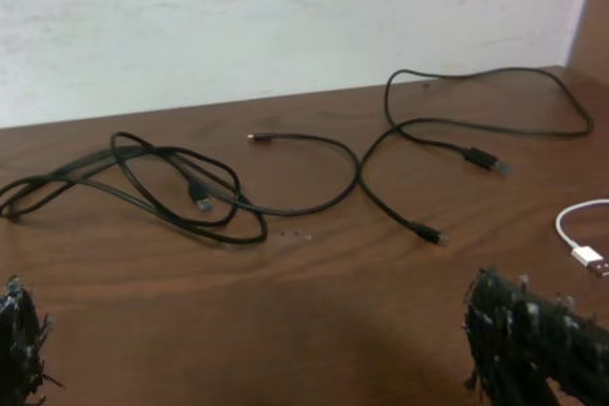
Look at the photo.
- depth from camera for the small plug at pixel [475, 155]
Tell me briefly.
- 17.1 inches.
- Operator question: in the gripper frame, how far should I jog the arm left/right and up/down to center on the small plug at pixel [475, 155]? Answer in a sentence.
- The gripper should go 9.2 inches right and 3.9 inches down.
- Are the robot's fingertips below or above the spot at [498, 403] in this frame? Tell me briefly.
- In the frame, the robot's fingertips are above the spot at [498, 403].
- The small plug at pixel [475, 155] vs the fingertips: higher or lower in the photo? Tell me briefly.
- In the photo, the small plug at pixel [475, 155] appears higher than the fingertips.
